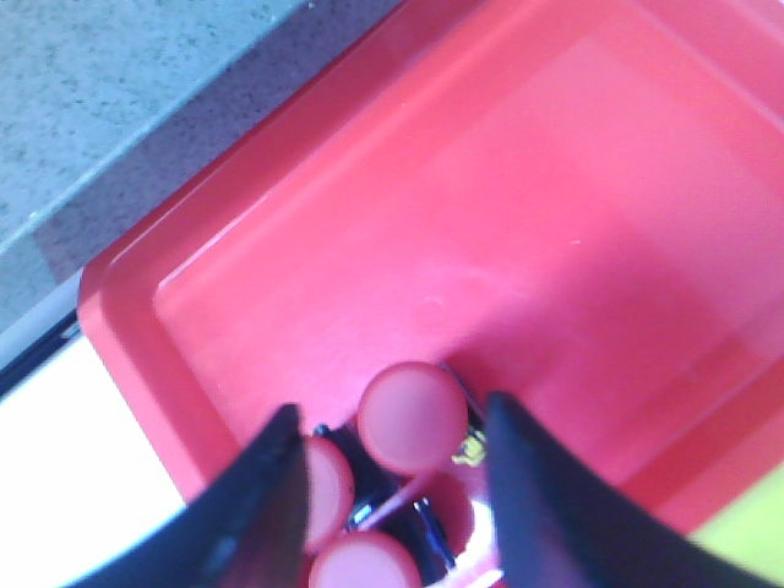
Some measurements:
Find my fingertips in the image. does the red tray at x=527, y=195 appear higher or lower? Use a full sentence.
The red tray at x=527, y=195 is higher in the image.
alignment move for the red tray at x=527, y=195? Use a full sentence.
Move the gripper 6.2 cm to the right and 0.8 cm up.
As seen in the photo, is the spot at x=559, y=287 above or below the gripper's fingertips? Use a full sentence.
In the photo, the spot at x=559, y=287 is above the gripper's fingertips.
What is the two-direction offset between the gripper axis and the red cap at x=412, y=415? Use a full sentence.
The gripper should go 0.5 cm to the right and 4.3 cm down.
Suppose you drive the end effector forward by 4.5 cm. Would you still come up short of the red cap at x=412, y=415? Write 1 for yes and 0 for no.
1
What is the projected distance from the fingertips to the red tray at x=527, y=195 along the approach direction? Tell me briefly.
It's 18.5 cm.
